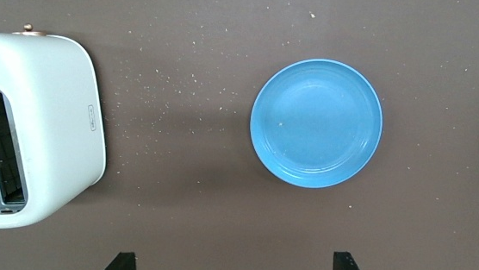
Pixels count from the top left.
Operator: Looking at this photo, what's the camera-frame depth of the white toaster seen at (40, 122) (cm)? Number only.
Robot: 36.7
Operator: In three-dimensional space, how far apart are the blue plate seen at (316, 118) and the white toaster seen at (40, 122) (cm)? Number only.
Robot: 36.4
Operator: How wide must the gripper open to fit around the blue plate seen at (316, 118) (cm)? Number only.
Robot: 19.8
